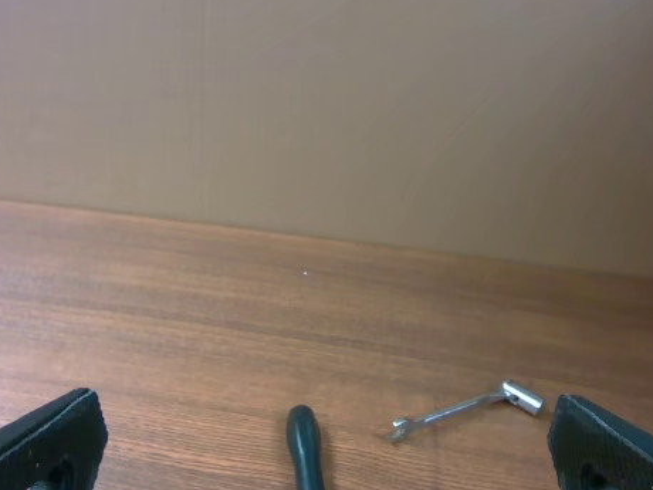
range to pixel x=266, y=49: 54 cm
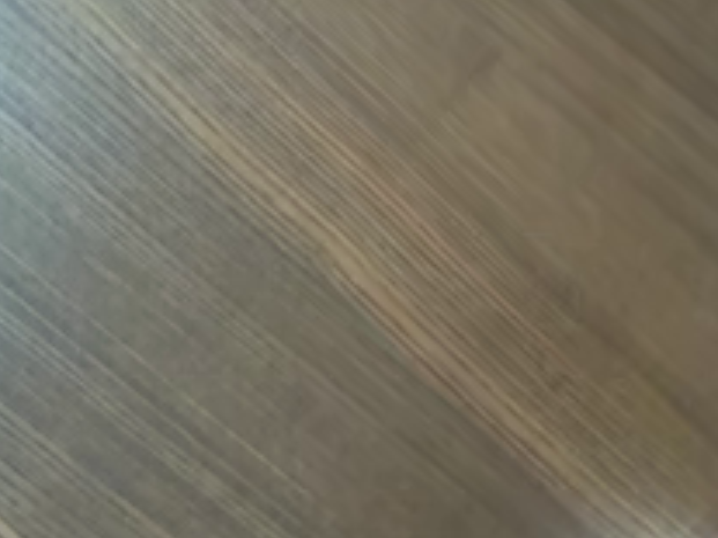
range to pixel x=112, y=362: 34 cm
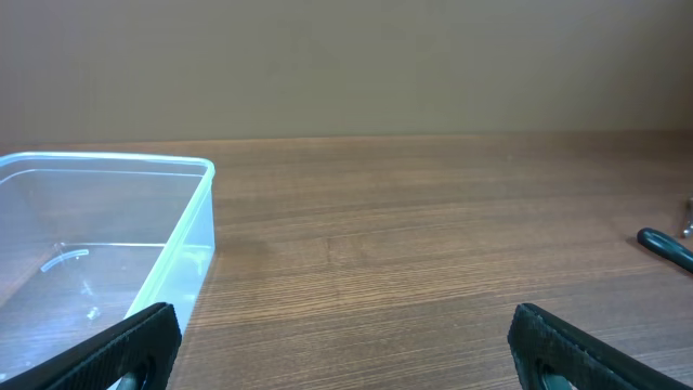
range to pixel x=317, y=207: 44 cm
